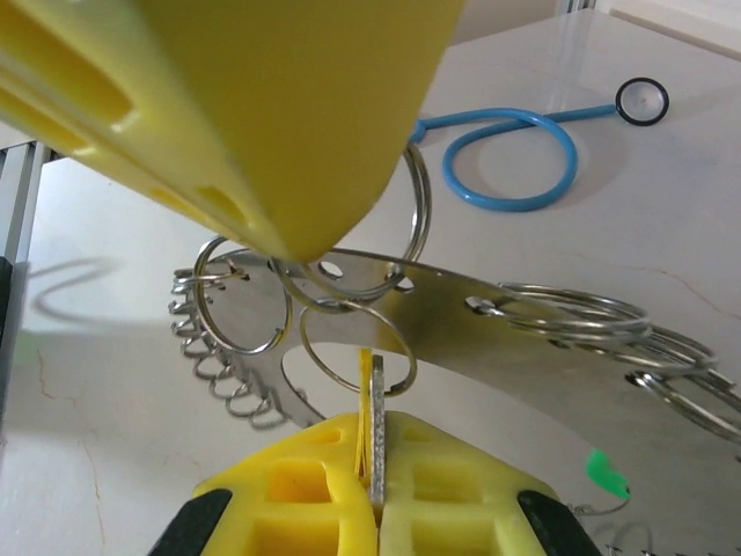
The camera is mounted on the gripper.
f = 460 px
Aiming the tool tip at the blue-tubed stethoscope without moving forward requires 24.5 centimetres right and 3.3 centimetres up.
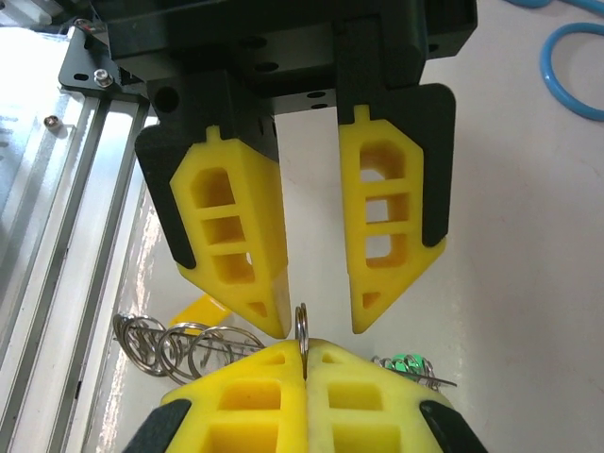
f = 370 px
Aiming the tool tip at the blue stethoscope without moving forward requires 23.8 centimetres right and 2.6 centimetres up.
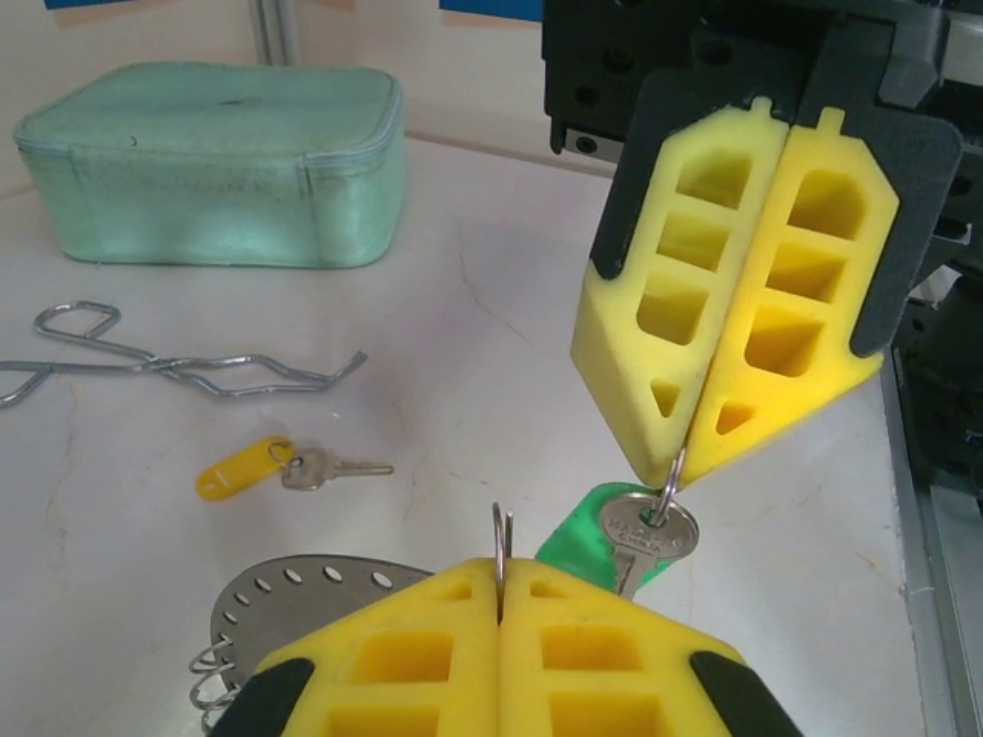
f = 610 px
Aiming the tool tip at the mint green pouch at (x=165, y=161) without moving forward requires 22.5 centimetres left and 2.2 centimetres up.
